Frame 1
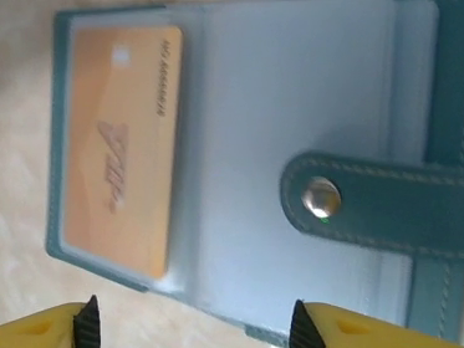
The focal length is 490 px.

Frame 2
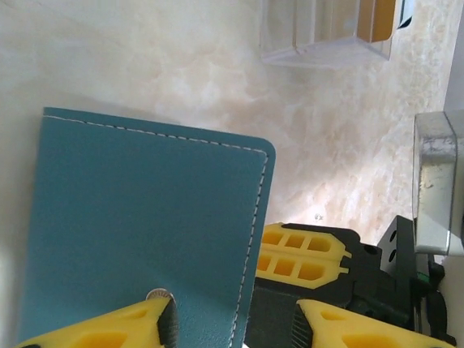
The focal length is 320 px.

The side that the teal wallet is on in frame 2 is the left.
